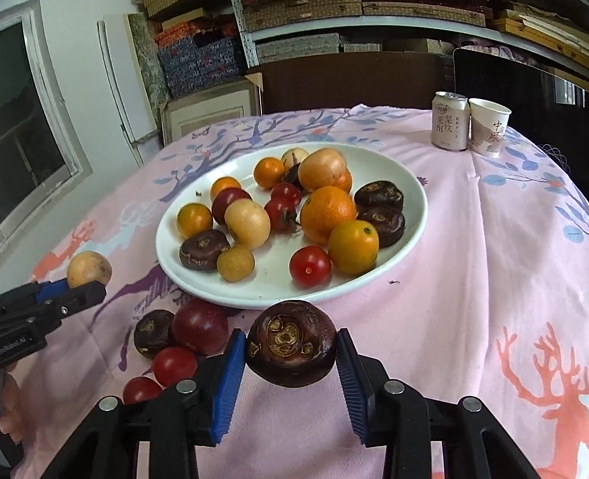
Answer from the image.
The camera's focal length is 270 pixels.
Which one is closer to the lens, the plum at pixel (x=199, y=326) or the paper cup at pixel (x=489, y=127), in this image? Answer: The plum.
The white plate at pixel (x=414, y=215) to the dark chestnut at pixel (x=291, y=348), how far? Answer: 16.1 cm.
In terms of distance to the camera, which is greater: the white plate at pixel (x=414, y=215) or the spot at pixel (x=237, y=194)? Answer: The spot at pixel (x=237, y=194).
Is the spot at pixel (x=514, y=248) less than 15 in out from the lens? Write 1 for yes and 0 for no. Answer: 1
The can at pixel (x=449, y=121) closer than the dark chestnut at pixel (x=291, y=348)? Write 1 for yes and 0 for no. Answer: 0
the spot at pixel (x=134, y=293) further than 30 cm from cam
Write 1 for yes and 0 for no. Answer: 0
